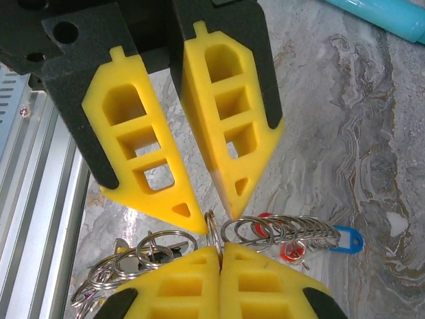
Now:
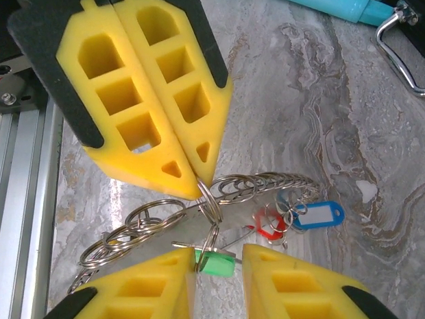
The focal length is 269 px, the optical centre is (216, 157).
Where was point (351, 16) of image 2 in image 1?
[409, 35]
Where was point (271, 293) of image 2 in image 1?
on the gripper
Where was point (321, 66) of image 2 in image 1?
[367, 85]
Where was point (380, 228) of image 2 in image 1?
[405, 266]
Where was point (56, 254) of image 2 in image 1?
[83, 235]
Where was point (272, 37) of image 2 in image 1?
[320, 47]
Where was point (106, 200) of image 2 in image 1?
hidden
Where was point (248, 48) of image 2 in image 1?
[294, 56]
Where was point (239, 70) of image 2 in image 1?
[282, 78]
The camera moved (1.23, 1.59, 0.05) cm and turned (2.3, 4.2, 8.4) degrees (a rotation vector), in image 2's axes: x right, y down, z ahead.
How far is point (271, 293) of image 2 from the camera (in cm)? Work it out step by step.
Match in image 1: it moves with the camera, so can't triangulate
Depth by eye ≈ 6.1 cm
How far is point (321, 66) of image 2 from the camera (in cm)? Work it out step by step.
Match in image 1: (367, 85)
Lens distortion: small
With the camera's turn undone = (367, 85) rotated by (-2.3, -4.2, -8.4) degrees = (330, 80)
Disparity in y = 80 − 66 = 14 px
Pixels from centre = 80 − 157 = -77 px
Depth = (focal length × move down − pixels from centre × move ahead) / disparity = (269 × 1.59 − (-77) × 0.05) / 14 = (427.71 − (-3.85)) / 14 = 431.56 / 14 = 30.8 cm
